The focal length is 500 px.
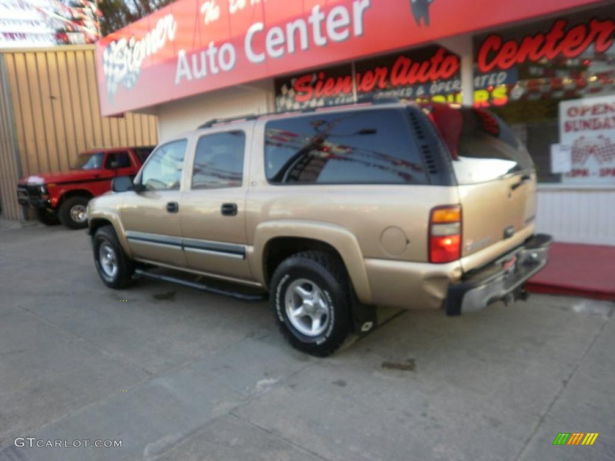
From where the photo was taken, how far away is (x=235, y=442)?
3010mm

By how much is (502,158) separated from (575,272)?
2.53 metres

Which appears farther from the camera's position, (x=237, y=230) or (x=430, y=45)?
(x=430, y=45)

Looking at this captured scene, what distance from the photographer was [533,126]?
7.00 metres

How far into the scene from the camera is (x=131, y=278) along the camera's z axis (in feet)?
20.9

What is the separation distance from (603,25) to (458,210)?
4.60m

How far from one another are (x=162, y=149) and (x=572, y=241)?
18.0ft

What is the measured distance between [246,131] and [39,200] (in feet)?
33.0

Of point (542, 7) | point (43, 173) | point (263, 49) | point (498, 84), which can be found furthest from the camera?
point (43, 173)

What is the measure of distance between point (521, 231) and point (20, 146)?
15.0m

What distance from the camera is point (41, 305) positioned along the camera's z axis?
598 cm

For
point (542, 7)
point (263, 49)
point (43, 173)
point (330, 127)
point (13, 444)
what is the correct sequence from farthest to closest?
point (43, 173) → point (263, 49) → point (542, 7) → point (330, 127) → point (13, 444)

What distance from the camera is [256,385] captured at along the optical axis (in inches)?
146

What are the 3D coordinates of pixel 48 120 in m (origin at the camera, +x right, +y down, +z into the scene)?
(-7.86, -3.34, 15.30)

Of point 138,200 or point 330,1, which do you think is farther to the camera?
point 330,1

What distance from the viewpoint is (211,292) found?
502 cm

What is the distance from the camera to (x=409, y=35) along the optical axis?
6.74 meters

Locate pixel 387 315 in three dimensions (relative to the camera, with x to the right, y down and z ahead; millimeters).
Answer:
(779, 826, 4902)

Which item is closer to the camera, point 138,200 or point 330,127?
point 330,127

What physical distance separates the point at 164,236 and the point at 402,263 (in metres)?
2.92

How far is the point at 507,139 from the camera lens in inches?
167

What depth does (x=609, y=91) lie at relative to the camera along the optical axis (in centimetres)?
636

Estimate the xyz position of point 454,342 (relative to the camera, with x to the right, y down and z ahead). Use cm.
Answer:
(125, 95, 429)
